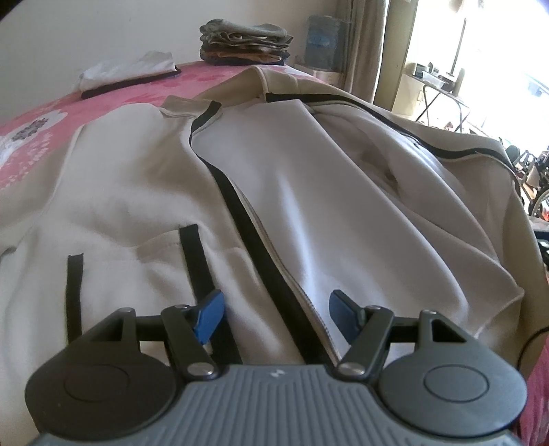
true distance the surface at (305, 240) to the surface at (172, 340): 137 mm.
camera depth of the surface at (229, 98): 372 mm.
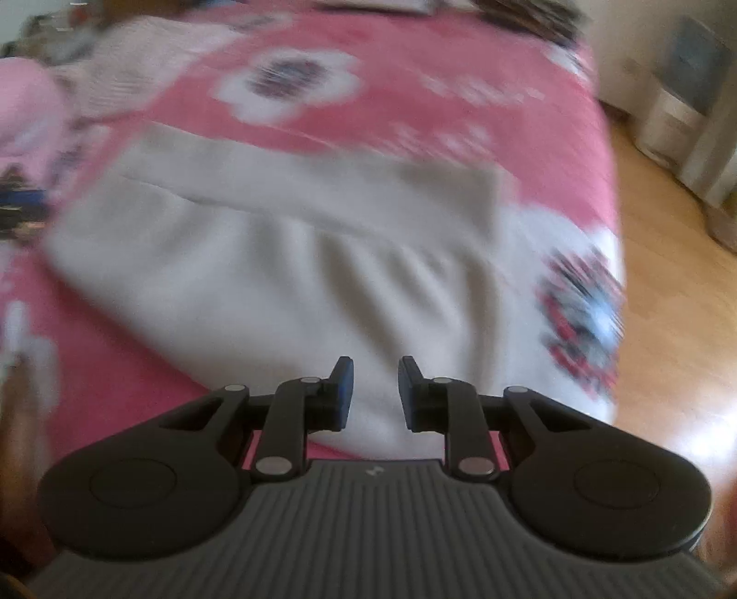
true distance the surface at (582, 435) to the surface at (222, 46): 820 mm.
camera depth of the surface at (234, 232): 258 mm.
